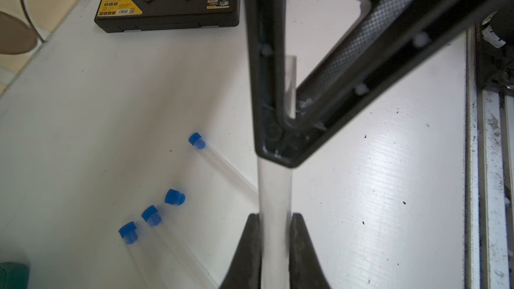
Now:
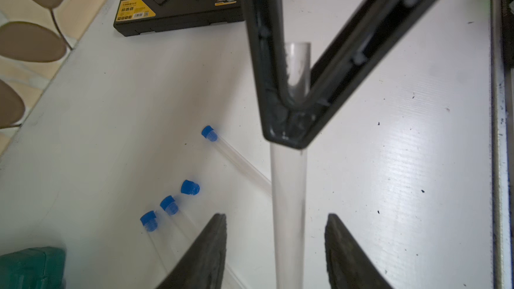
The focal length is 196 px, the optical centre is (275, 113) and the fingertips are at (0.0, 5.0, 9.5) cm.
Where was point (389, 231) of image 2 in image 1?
[373, 241]
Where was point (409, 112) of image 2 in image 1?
[393, 126]
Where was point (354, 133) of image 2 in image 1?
[341, 145]
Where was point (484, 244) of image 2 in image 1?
[456, 253]
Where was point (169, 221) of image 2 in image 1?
[151, 232]
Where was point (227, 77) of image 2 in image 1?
[216, 83]
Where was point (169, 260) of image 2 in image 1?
[150, 275]
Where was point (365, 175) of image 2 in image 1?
[352, 187]
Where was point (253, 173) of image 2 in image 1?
[241, 183]
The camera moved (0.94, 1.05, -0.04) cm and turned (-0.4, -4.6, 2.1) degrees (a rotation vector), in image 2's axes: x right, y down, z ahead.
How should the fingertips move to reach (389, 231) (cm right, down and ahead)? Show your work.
In image 1: (373, 241)
Lens distortion: small, but non-square pixels can throw off triangulation
Depth ≈ 22.5 cm
Right of the camera ≈ 13.1 cm
Down from the camera ≈ 12.8 cm
From the fingertips = (right, down, depth) − fingertips = (13.1, 12.8, 22.5) − (0.0, 5.0, 9.5) = (13.1, 7.8, 13.0) cm
Is that point where the fingertips would close? no
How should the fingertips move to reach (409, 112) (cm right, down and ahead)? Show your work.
In image 1: (393, 126)
Lens distortion: small
Corrected for the turn = (393, 126) rotated by (0.4, 4.6, -2.1) degrees = (416, 120)
Disparity in y = 120 − 112 = 8 px, too small to triangulate
Depth ≈ 26.4 cm
Right of the camera = (x − centre x) × depth / focal length = (409 − 275) × 26.4 / 196 = 18.0 cm
Down from the camera = (y − centre y) × depth / focal length = (112 − 113) × 26.4 / 196 = -0.1 cm
From the fingertips = (right, down, depth) − fingertips = (18.0, -0.1, 26.4) − (0.0, 5.0, 9.5) = (18.0, -5.1, 16.9) cm
Is that point where the fingertips would close? no
